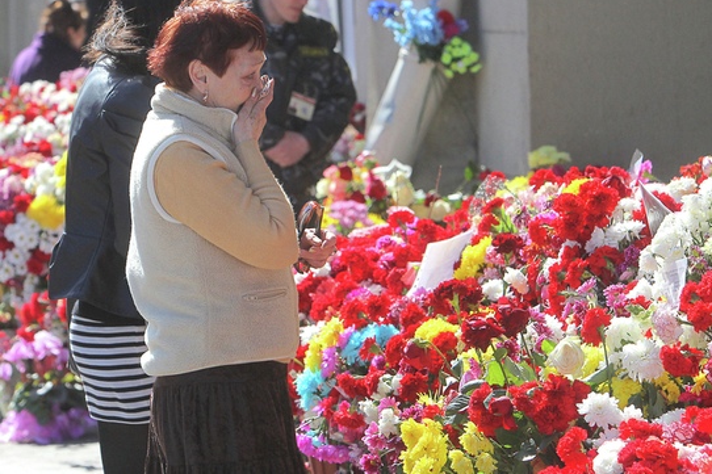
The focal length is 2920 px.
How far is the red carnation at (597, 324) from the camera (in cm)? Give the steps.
Opposite edges: (602, 308), (587, 343)
Real size ≈ 8.0 cm
Size in pixels = √((602 - 587)² + (343 - 308)²) = 38 px
Depth = focal length × real size / size in pixels = 2920 × 8.0 / 38 = 614.7 cm
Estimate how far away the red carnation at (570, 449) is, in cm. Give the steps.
Opposite edges: (574, 426), (576, 473)
Real size ≈ 9.1 cm
Size in pixels = √((576 - 574)² + (473 - 426)²) = 47 px
Depth = focal length × real size / size in pixels = 2920 × 9.1 / 47 = 565.4 cm
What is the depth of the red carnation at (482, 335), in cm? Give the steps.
Opposite edges: (461, 332), (503, 332)
Real size ≈ 8.9 cm
Size in pixels = 503 - 461 = 42 px
Depth = focal length × real size / size in pixels = 2920 × 8.9 / 42 = 618.8 cm
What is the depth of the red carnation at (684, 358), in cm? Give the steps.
Opposite edges: (659, 356), (703, 356)
Real size ≈ 8.6 cm
Size in pixels = 703 - 659 = 44 px
Depth = focal length × real size / size in pixels = 2920 × 8.6 / 44 = 570.7 cm
